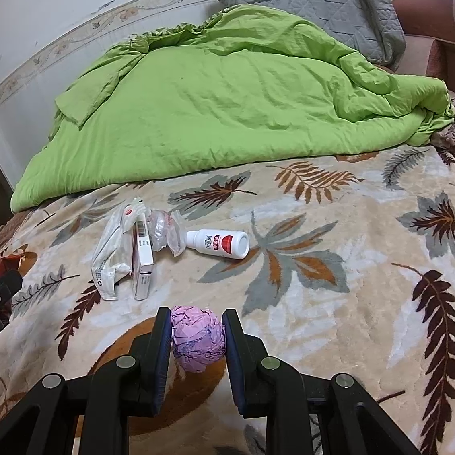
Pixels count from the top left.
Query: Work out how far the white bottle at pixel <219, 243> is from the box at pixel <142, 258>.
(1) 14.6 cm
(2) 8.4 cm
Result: 2
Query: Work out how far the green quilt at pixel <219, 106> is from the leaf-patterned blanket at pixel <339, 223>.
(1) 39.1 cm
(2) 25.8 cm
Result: 1
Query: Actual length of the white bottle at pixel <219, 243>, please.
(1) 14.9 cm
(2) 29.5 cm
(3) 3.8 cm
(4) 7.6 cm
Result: 4
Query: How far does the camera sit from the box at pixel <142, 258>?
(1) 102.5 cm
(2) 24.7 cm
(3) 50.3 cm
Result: 2
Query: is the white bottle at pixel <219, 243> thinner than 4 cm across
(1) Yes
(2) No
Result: 1
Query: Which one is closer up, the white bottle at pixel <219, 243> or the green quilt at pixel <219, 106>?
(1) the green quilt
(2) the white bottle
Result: 2
